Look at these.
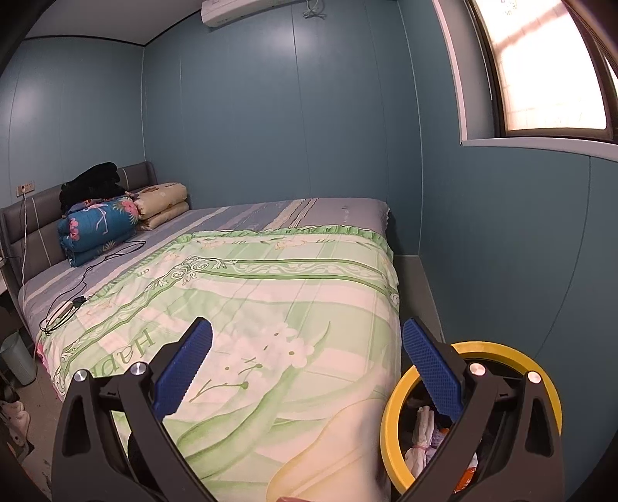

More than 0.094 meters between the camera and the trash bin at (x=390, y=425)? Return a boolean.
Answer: True
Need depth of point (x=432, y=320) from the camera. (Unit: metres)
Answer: About 1.08 meters
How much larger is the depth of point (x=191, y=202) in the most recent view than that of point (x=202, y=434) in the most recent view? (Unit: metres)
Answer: About 1.92 meters
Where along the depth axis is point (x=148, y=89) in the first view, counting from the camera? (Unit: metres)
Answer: About 1.75 meters
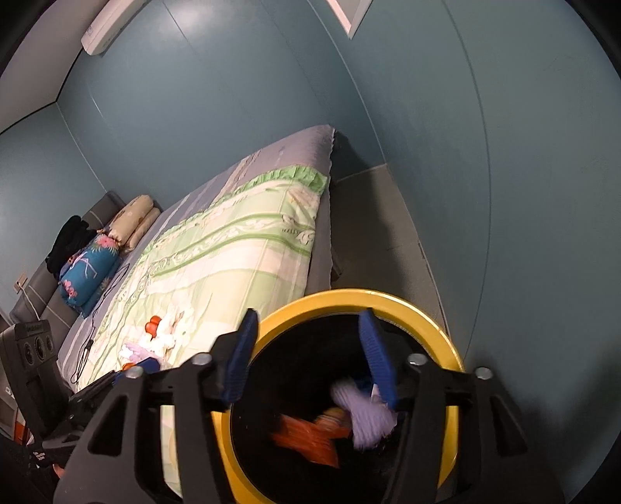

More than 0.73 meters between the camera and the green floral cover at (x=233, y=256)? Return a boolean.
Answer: False
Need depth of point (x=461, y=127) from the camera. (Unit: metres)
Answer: About 0.19 meters
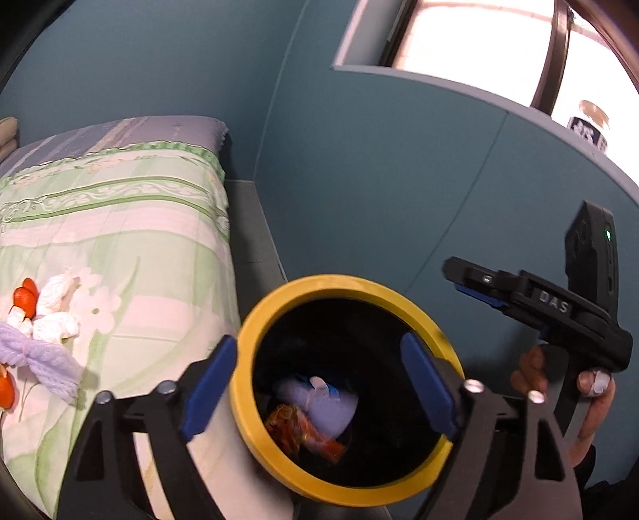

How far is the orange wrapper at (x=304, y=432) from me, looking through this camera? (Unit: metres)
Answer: About 0.32 meters
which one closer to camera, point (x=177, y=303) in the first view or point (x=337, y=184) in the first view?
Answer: Point (x=177, y=303) in the first view
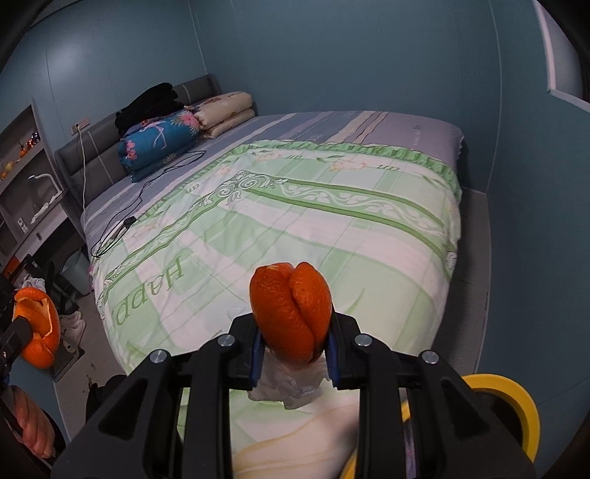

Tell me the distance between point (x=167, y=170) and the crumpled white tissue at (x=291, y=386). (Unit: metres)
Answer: About 1.56 meters
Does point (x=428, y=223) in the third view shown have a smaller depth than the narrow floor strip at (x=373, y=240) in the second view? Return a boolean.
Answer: True
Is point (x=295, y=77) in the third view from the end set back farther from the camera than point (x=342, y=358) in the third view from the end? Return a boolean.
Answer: True
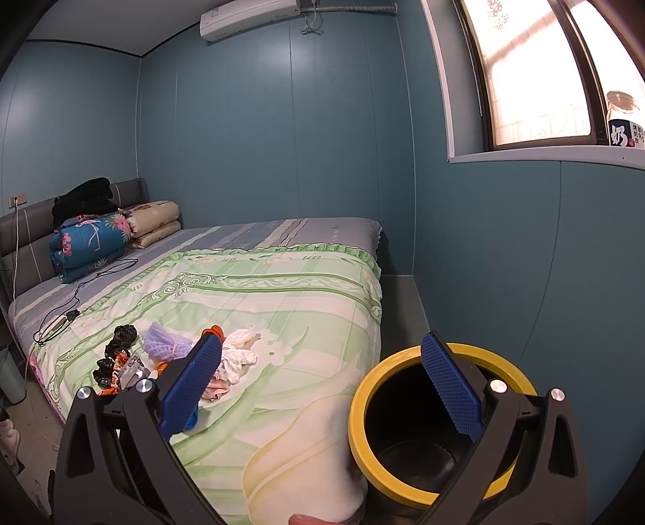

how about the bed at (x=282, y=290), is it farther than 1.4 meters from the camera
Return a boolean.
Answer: False
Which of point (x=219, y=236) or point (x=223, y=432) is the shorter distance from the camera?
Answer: Point (x=223, y=432)
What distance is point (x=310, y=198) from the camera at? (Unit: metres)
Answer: About 1.85 meters
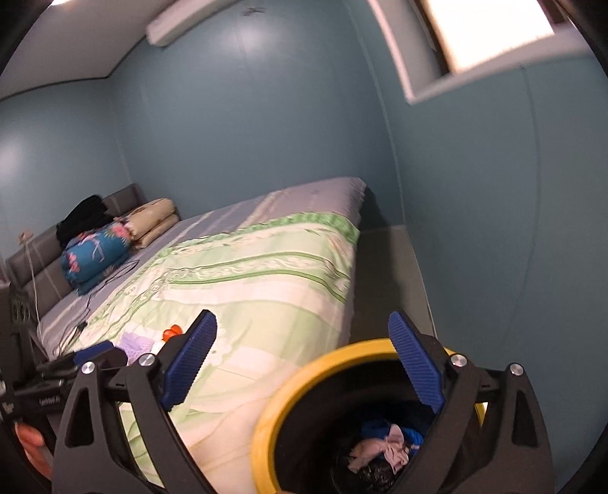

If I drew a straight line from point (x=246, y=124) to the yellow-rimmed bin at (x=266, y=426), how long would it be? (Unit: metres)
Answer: About 1.88 meters
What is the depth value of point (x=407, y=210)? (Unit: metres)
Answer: About 1.40 meters
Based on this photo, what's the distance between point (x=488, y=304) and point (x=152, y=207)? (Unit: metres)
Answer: About 2.40 meters
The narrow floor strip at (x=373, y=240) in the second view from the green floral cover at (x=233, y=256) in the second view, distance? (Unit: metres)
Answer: About 0.79 meters
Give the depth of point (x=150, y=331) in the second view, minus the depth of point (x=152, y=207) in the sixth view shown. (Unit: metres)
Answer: -1.43 meters
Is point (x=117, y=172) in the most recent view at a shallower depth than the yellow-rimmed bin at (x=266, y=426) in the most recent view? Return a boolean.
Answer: False
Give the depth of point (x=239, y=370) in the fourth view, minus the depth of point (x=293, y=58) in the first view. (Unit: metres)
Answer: -1.33 meters
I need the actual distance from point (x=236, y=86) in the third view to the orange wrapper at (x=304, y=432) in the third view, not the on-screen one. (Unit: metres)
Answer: About 1.71 meters
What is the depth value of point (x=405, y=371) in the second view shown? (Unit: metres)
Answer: About 0.08 meters
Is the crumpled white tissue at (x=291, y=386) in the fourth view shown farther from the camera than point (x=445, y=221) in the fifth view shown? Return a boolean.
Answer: False
